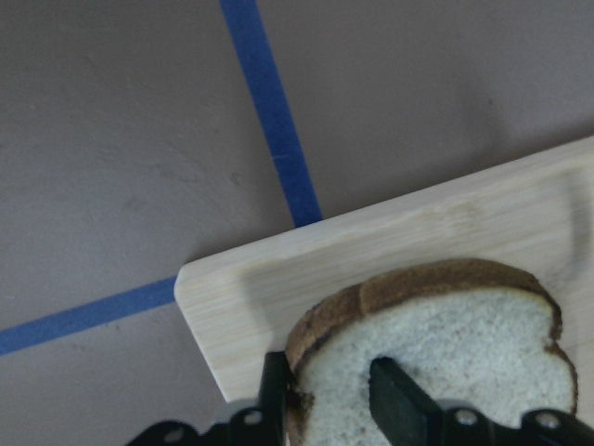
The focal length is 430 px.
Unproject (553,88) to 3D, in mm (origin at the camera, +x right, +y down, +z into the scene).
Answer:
(83, -43, 141)

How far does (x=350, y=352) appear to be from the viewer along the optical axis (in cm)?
13.7

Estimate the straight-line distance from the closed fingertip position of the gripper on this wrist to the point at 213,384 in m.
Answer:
0.051

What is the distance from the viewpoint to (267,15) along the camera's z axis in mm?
126

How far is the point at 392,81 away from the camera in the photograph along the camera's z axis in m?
0.136

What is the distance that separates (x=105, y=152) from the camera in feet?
0.448

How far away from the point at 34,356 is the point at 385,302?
13.4 centimetres

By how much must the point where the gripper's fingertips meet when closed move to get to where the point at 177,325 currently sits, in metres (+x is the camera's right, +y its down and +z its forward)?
(-0.058, -0.020, 0.004)

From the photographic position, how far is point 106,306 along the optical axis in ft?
0.516

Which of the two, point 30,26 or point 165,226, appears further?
point 165,226

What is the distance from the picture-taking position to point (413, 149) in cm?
14.5

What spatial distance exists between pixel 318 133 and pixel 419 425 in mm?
89

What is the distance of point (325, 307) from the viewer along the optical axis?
5.65 inches

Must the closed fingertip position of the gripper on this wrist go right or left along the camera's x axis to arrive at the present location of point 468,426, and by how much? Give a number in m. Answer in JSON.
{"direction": "right", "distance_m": 0.029}

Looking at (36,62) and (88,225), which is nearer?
(36,62)

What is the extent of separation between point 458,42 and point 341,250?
7.5cm

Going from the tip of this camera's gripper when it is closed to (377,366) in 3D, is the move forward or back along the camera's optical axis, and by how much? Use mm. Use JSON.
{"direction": "back", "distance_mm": 26}

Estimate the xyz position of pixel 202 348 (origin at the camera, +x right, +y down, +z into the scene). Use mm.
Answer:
(-35, 45, 151)

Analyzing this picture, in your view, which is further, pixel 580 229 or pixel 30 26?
pixel 580 229

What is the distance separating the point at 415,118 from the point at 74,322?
0.142 m

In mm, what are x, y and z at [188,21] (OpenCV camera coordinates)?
(-33, -58, 125)

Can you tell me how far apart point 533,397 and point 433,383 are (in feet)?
0.126

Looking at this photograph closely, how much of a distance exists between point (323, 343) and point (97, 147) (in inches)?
3.72

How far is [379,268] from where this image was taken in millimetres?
145

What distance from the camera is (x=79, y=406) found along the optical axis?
0.174 meters
